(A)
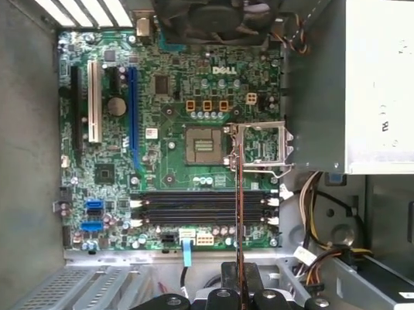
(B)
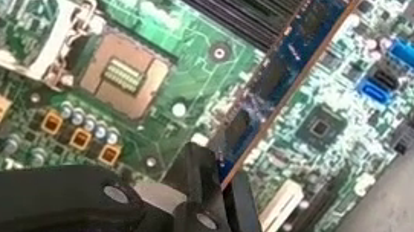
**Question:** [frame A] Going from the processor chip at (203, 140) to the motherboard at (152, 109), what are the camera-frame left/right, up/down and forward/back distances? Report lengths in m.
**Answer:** left: 0.056, up: 0.034, back: 0.002

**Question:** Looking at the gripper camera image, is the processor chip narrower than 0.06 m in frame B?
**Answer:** yep

